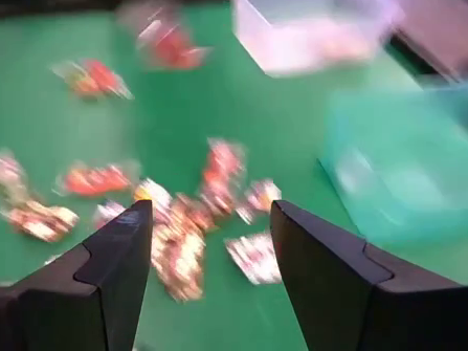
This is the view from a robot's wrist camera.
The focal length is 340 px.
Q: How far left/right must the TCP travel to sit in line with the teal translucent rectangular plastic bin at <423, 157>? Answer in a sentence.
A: The horizontal offset in the image from the tool tip to the teal translucent rectangular plastic bin at <423, 157> is 8.9 in right.
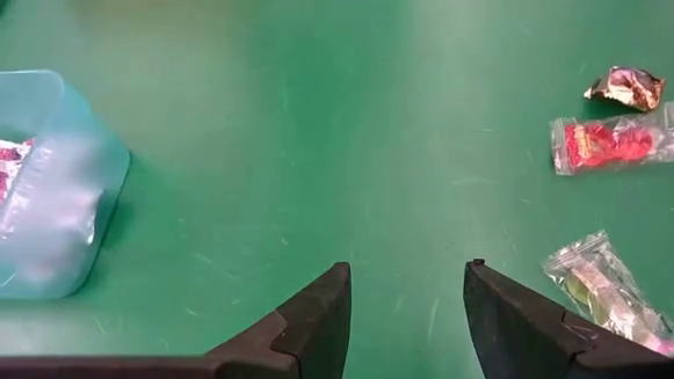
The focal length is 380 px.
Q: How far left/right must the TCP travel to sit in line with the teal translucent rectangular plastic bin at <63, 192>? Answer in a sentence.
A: The horizontal offset in the image from the tool tip to the teal translucent rectangular plastic bin at <63, 192> is 7.3 in left.
